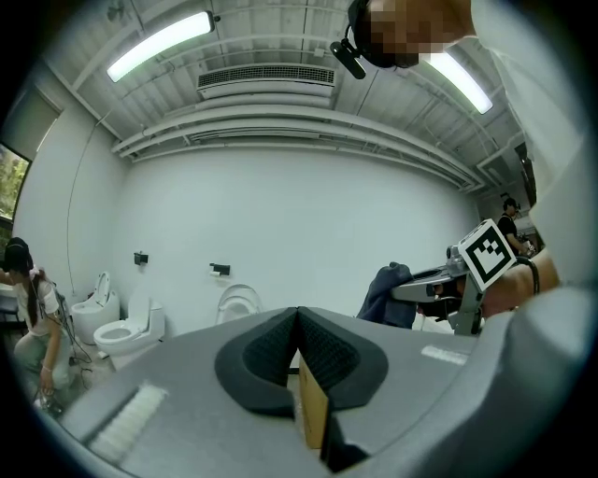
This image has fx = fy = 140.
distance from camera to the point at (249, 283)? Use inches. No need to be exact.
Approximately 49 in.

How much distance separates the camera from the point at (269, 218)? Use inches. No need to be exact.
It's 53 in away.

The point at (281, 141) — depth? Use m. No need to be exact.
Around 1.51 m.

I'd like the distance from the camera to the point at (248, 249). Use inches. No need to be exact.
Around 51 in.

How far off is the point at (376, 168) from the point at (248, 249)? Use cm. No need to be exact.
Close to 181 cm.

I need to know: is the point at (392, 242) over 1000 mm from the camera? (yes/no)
yes

